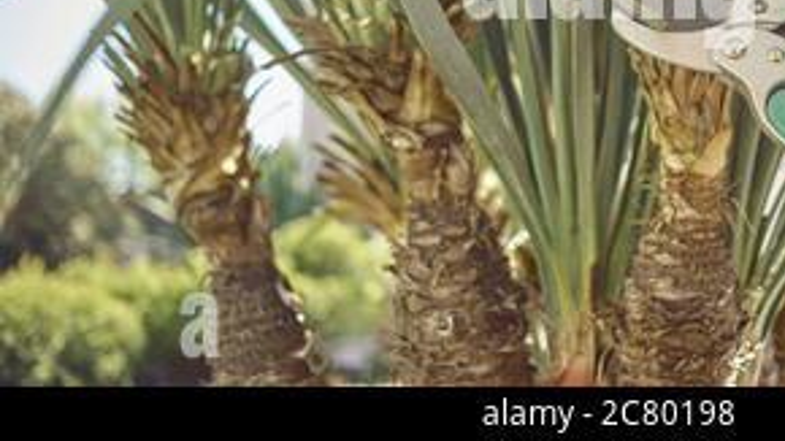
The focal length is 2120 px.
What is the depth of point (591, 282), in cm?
115.9
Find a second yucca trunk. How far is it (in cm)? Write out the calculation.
Location: (434, 215)
Endpoints: (364, 9), (488, 385)
Size in pixels = √((488 − 364)² + (385 − 9)²) = 396 px
Physical size ≈ 21.6 cm
Depth = focal length × physical size ÷ size in pixels = 2120 × 21.6 ÷ 396 = 115.6 cm
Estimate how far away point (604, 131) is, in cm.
114.6
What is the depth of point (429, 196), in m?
1.157
